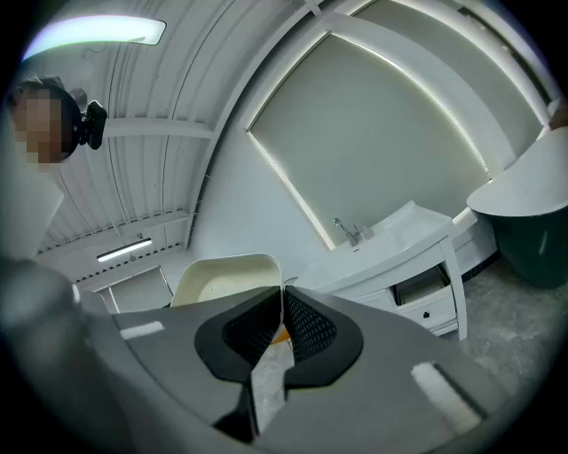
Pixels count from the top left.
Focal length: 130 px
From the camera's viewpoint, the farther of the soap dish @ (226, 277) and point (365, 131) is point (365, 131).
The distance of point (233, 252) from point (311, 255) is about 132 centimetres.
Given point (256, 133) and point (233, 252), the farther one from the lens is point (233, 252).
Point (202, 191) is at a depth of 215 centimetres.
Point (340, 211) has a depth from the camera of 112 centimetres.
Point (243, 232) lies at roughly 175 centimetres from the camera.
